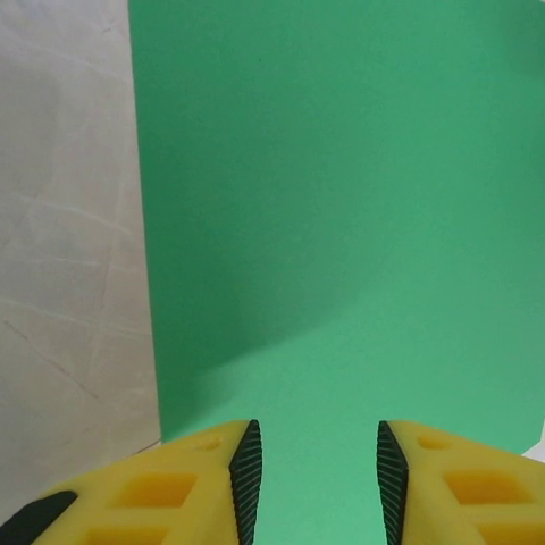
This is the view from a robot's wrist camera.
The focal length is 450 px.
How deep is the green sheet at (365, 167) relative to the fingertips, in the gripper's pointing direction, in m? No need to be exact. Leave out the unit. 0.05
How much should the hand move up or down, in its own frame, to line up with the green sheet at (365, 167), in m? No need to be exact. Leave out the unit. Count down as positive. -0.05
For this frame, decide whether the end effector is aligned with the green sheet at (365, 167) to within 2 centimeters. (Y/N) N.
